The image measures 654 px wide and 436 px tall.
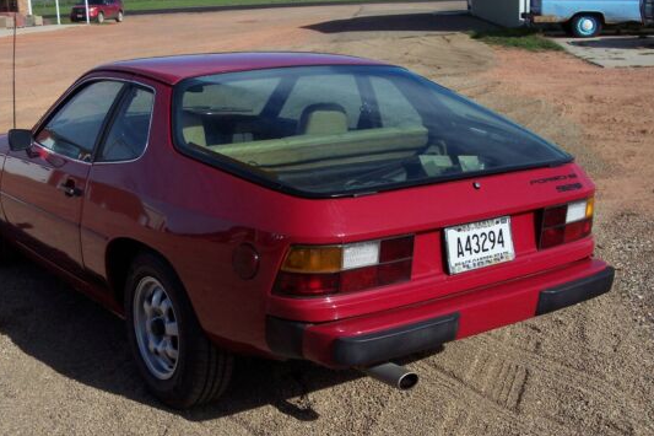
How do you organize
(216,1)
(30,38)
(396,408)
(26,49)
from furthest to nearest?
(216,1) → (30,38) → (26,49) → (396,408)

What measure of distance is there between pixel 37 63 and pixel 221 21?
20.0 metres

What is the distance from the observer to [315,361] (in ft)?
10.8

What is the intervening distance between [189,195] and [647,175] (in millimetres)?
6151

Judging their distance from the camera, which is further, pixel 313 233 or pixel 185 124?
pixel 185 124

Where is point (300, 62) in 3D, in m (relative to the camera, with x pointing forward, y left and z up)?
(4.61, 0.14, 0.82)

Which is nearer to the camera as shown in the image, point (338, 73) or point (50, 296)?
point (338, 73)

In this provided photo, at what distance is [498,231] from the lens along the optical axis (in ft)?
12.0

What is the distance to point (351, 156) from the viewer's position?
4.00 m

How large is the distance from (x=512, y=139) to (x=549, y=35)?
22569mm

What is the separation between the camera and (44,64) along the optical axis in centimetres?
2425

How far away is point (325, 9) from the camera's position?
52.6 meters

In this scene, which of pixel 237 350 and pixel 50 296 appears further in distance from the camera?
pixel 50 296

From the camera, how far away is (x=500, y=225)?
144 inches

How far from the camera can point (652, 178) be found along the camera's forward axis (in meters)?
8.36

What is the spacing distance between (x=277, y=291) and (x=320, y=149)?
1.01 metres

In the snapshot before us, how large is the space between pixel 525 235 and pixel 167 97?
1.73 meters

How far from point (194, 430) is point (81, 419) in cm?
53

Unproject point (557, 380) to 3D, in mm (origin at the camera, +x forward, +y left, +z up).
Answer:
(4135, -1080, -758)

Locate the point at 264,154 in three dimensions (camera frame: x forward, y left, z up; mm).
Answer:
(3983, 285, 291)

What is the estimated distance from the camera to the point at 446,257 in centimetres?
352

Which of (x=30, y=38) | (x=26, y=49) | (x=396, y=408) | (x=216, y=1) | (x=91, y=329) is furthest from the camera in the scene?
(x=216, y=1)

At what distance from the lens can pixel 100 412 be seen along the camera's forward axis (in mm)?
3930
